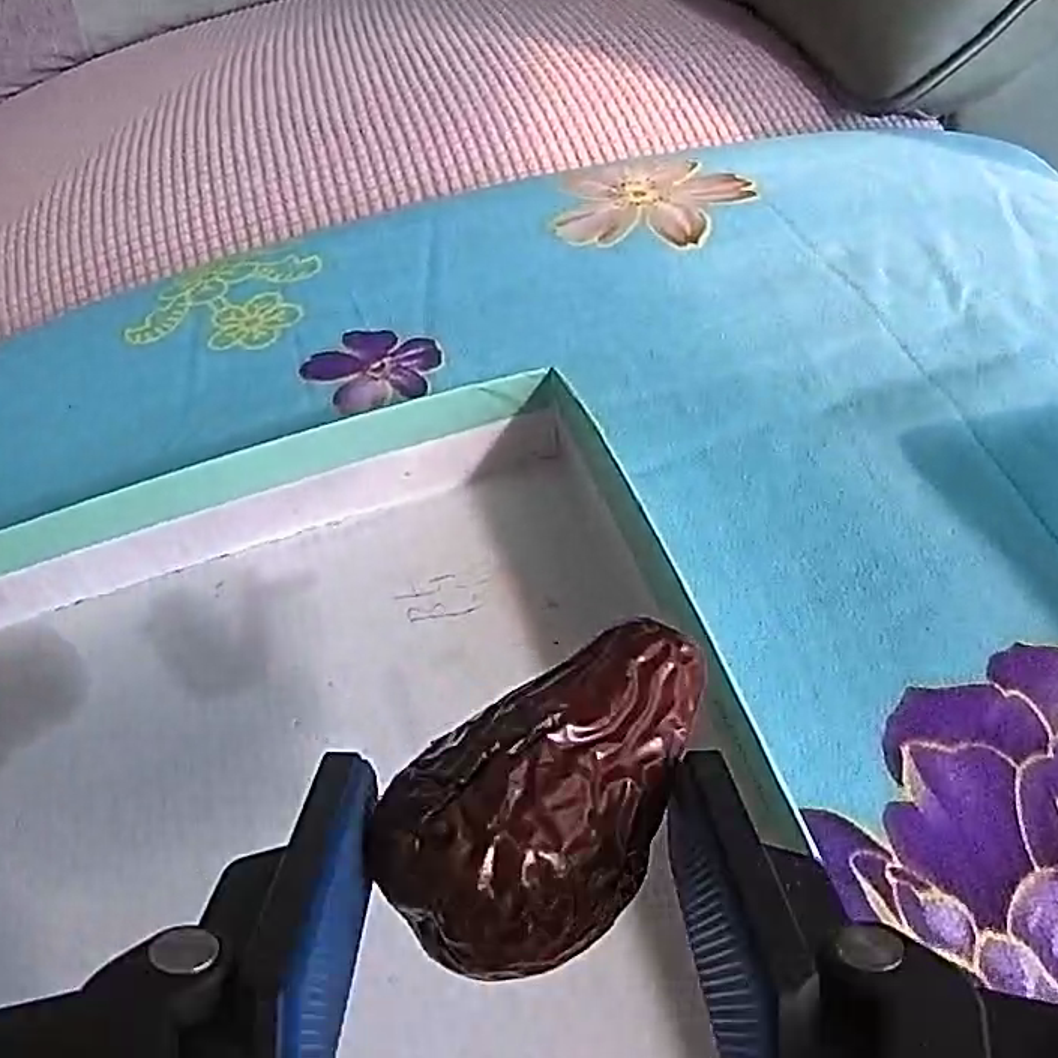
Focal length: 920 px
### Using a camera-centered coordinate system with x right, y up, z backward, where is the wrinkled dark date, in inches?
(0.0, -1.4, -4.2)

